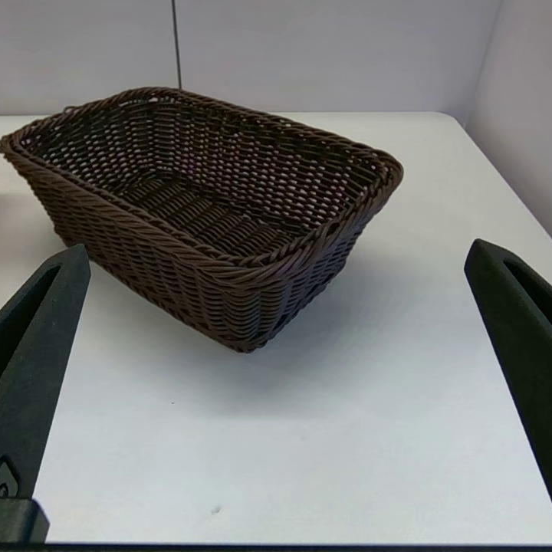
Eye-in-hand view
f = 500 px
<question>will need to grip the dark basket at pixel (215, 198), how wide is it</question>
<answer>~195 millimetres</answer>
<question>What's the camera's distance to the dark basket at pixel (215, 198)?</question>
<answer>~511 millimetres</answer>
